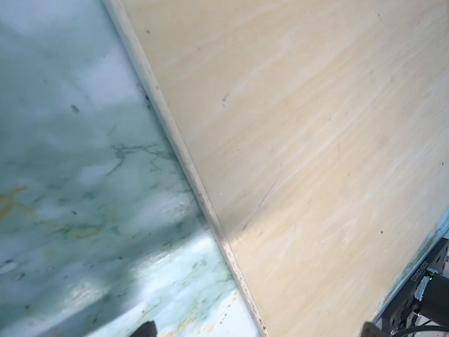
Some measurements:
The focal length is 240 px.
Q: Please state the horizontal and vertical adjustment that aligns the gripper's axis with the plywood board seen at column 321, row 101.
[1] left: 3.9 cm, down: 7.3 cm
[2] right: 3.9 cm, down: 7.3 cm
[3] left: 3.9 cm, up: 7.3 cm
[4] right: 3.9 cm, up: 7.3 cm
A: [4]
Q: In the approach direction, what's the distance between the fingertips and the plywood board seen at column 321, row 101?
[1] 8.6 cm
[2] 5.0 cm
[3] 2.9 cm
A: [1]
